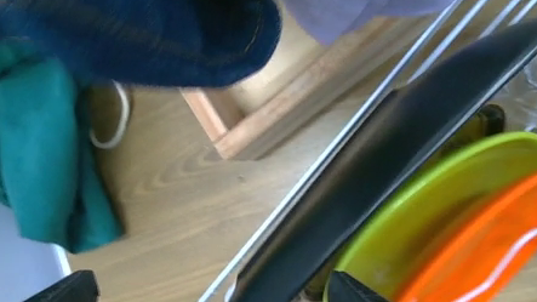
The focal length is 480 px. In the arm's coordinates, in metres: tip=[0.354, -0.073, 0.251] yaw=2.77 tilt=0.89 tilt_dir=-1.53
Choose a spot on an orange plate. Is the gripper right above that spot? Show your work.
Orange plate: at (533, 203)
Where the gripper would land: (253, 263)
Offset right in the picture ≈ 0.103 m
Offset up in the picture ≈ 0.020 m
Picture right, in the arm's axes = (cos(yaw), sin(yaw)) = (cos(2.77), sin(2.77)) = (-0.932, 0.363)
Picture up, in the arm's axes = (-sin(yaw), cos(yaw)) = (-0.363, -0.932)
Move = offset right · picture right + offset up · picture up = 0.103 · (-0.932, 0.363) + 0.020 · (-0.363, -0.932) = (-0.103, 0.019) m
New position = tip + move = (0.354, -0.073) + (-0.103, 0.019) = (0.251, -0.054) m
Length of the move = √((-0.103)² + 0.019²) = 0.105 m
Lined up (within 0.02 m)? 0.105 ≥ 0.02, so no
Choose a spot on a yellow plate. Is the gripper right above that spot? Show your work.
Yellow plate: at (436, 203)
Where the gripper would land: (253, 263)
Offset right in the picture ≈ 0.058 m
Offset up in the picture ≈ 0.020 m
Picture right, in the arm's axes = (cos(yaw), sin(yaw)) = (cos(2.77), sin(2.77)) = (-0.932, 0.363)
Picture up, in the arm's axes = (-sin(yaw), cos(yaw)) = (-0.363, -0.932)
Move = offset right · picture right + offset up · picture up = 0.058 · (-0.932, 0.363) + 0.020 · (-0.363, -0.932) = (-0.061, 0.002) m
New position = tip + move = (0.354, -0.073) + (-0.061, 0.002) = (0.293, -0.071) m
Length of the move = √((-0.061)² + 0.002²) = 0.061 m
Lined up (within 0.02 m)? 0.061 ≥ 0.02, so no
